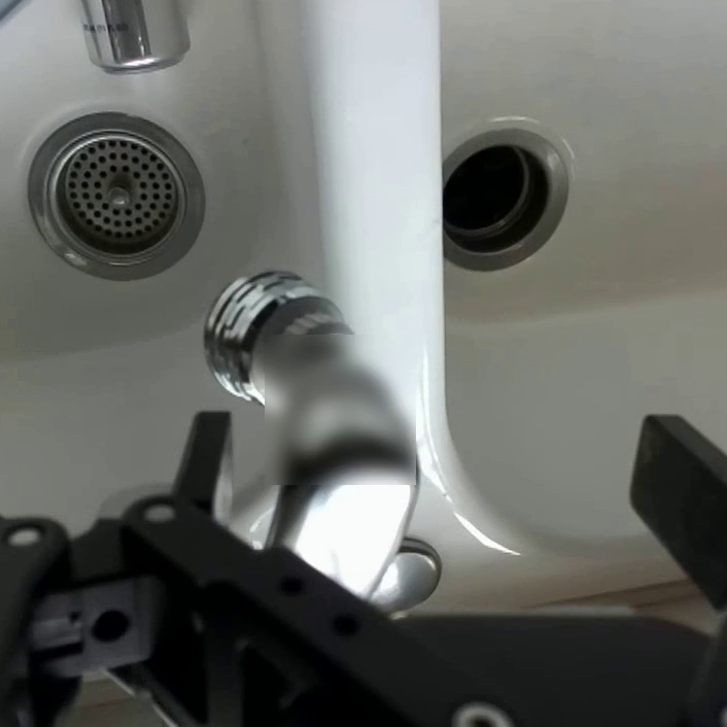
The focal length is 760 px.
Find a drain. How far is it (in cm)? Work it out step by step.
Position in the image: (113, 172)
Endpoints: (29, 196), (203, 196)
Span in pixels = 203 − 29 = 174 px
Real span ≈ 11.5 cm
Depth = focal length × real span / span in pixels = 760 × 11.5 / 174 = 50.2 cm
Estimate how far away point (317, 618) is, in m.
0.086
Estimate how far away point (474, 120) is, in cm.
56.3
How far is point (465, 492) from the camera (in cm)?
40.0
